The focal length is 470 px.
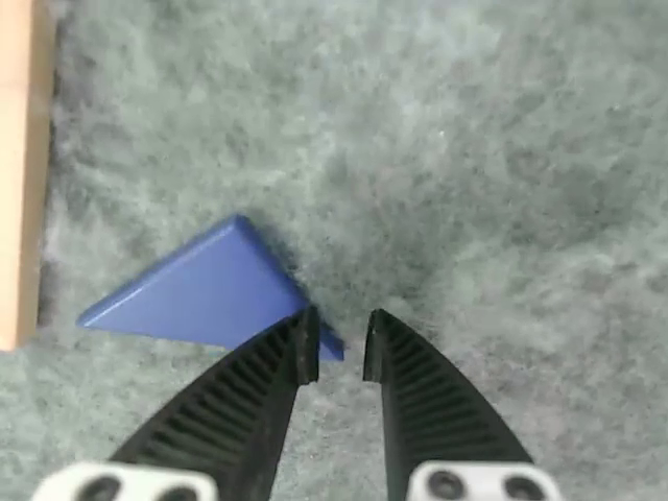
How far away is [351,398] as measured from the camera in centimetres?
13.6

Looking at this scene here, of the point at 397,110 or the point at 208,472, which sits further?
the point at 397,110

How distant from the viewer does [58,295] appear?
0.123 metres

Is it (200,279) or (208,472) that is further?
(200,279)

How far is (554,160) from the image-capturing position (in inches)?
4.04

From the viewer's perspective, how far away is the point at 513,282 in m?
0.117

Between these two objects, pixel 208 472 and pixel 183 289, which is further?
pixel 183 289

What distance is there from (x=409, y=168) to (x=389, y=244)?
0.019 metres

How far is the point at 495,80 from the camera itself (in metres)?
0.096

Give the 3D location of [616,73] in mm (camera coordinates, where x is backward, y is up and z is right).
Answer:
(-94, 35, 54)

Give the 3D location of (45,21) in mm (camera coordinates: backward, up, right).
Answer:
(-90, 44, -57)

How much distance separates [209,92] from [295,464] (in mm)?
113

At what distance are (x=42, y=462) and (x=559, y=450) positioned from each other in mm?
164

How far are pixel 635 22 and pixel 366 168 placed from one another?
2.31 inches

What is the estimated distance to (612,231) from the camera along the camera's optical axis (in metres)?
0.110

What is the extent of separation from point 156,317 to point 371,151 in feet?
0.225

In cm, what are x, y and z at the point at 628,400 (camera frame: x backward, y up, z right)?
(-13.3, -4.2, 8.0)

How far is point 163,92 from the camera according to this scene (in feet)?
0.326

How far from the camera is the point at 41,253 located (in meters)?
0.118

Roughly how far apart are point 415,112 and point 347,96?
15mm

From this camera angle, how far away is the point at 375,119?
101 millimetres
